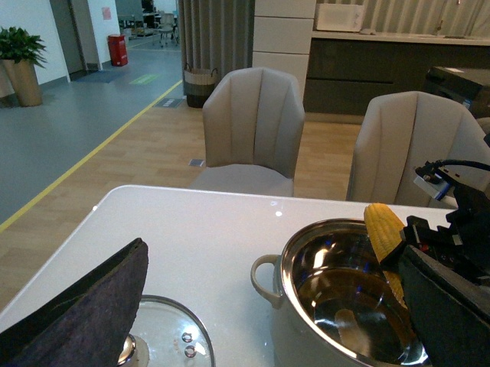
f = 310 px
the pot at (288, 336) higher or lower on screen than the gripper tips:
lower
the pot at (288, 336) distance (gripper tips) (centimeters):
32
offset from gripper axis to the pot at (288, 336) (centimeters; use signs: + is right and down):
[4, 27]
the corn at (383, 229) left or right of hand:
right
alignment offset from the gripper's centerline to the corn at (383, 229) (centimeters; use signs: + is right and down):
[15, 15]
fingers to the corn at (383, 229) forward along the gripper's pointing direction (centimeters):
20
